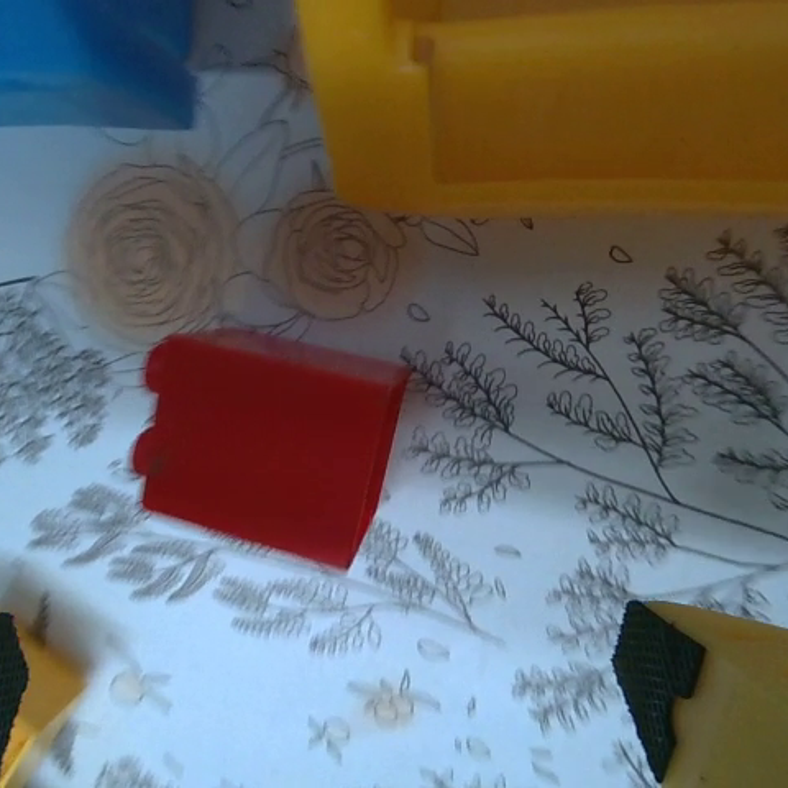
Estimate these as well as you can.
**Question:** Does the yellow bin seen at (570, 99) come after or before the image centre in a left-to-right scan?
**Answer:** after

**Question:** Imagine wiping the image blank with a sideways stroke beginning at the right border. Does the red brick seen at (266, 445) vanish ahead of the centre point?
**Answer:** no

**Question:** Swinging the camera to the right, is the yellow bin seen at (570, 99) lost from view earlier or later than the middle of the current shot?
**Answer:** later

